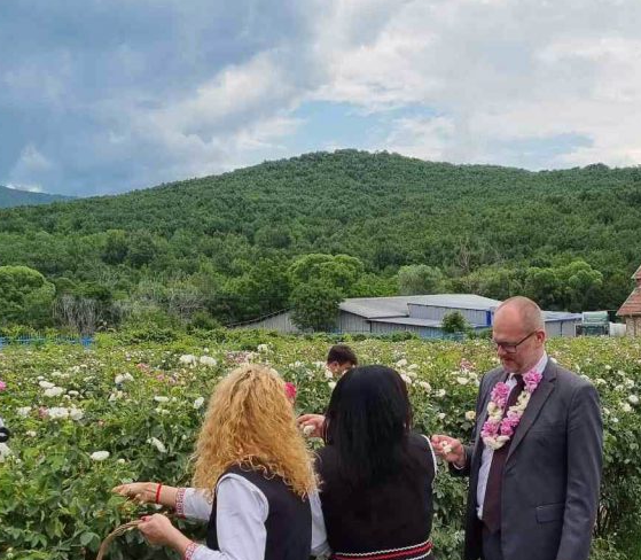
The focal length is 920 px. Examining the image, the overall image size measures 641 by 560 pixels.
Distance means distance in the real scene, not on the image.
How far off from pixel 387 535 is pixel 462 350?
37.7 ft

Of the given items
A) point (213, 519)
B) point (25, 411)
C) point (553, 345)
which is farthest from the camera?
point (553, 345)

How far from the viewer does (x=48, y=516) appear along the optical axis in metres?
2.83

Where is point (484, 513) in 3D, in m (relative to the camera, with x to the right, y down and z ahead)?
(0.69, 0.99, 3.78)

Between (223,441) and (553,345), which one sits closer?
(223,441)

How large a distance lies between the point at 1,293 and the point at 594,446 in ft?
239

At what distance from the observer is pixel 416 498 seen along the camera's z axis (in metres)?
3.11

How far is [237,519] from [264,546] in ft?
0.38

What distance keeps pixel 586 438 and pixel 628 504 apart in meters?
3.90

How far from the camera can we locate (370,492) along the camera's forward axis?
3.04 meters

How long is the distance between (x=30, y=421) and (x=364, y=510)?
2.03 meters

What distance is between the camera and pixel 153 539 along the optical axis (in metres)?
2.70

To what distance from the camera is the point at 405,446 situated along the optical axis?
10.1 feet

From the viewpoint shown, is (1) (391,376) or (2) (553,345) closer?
(1) (391,376)

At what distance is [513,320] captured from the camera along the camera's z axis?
12.4 ft

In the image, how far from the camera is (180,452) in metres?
3.70

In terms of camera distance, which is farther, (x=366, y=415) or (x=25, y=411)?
(x=25, y=411)

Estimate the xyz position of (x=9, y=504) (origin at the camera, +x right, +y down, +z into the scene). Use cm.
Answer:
(-91, 66, 277)

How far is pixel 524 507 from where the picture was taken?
3.62 metres

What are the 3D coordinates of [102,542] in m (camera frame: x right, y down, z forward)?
(-0.65, 0.79, 2.80)

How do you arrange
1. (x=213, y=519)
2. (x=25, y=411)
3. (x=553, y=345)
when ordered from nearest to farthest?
(x=213, y=519) < (x=25, y=411) < (x=553, y=345)

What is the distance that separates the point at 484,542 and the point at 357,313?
72.2m

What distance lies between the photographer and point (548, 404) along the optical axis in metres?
3.71
